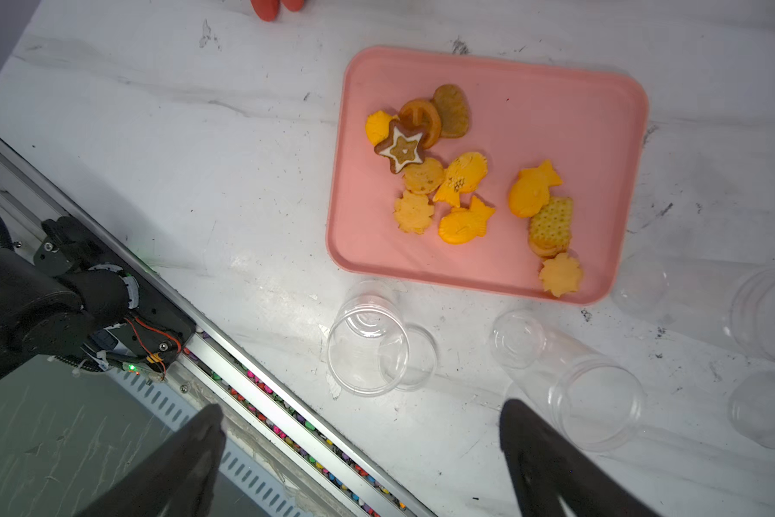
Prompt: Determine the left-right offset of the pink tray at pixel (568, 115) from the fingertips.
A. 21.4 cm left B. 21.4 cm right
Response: B. 21.4 cm right

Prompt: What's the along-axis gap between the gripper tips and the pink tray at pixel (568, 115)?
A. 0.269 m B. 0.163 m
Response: A. 0.269 m

